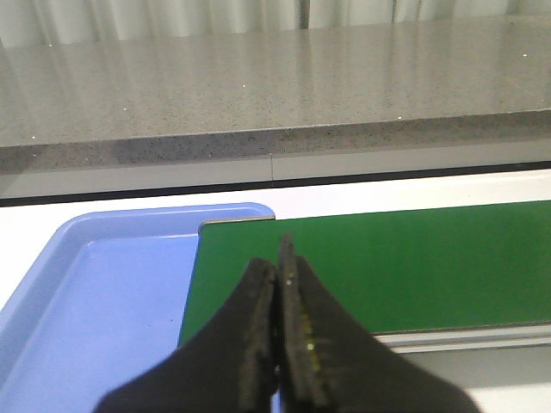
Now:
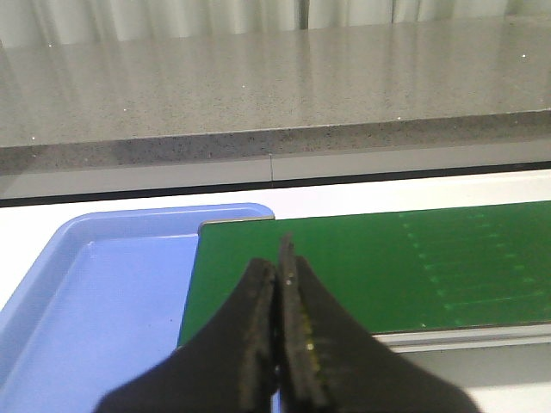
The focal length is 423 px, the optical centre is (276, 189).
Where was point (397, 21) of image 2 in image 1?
[397, 20]
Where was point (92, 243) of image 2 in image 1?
[92, 243]
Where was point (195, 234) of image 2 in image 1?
[195, 234]
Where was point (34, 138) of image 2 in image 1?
[34, 137]
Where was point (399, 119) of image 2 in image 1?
[399, 118]
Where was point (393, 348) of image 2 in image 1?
[394, 349]
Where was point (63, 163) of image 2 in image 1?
[63, 162]
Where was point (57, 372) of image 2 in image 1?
[57, 372]
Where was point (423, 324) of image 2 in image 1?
[424, 325]
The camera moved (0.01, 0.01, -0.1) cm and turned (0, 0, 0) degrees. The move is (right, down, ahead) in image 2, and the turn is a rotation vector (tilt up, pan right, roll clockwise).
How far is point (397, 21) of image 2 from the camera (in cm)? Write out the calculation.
Match in image 1: (397, 20)
Lens distortion: small
Corrected for the turn = (397, 20) rotated by (0, 0, 0) degrees = (397, 20)
Shift in y = 20 - 21 = -1 px, too small to triangulate
Estimated depth: about 102.7 cm
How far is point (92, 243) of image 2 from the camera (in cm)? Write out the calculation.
Match in image 1: (92, 243)
Lens distortion: small
Corrected for the turn = (92, 243) rotated by (0, 0, 0) degrees = (92, 243)
Shift in x = 92 - 92 = 0 px, too small to triangulate
Estimated depth: about 52.6 cm
